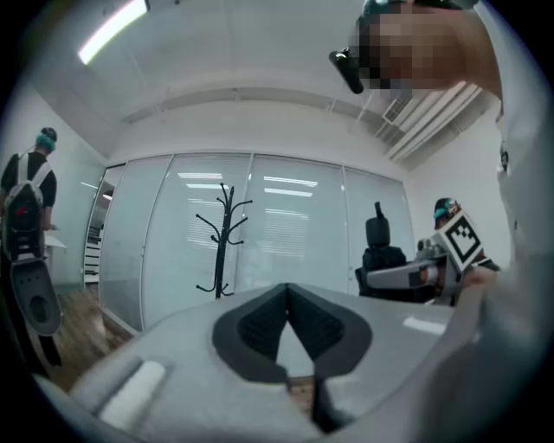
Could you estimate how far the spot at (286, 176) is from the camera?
1714 mm

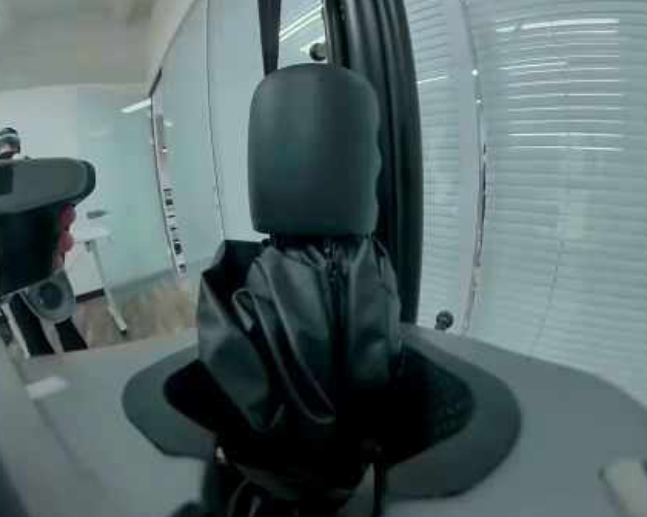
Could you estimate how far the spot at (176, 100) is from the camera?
1452 mm

